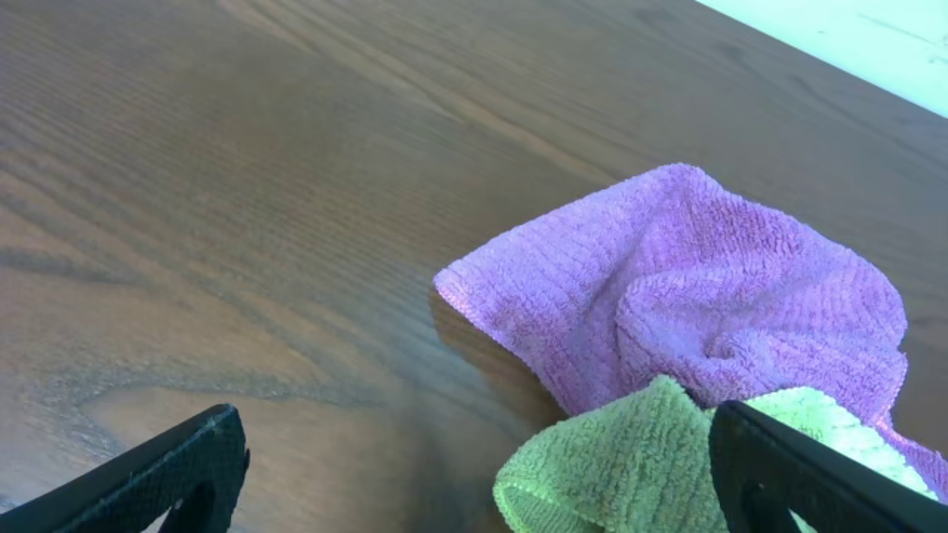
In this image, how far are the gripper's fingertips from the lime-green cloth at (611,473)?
71 millimetres

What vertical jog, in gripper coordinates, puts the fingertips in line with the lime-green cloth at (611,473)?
46 millimetres down

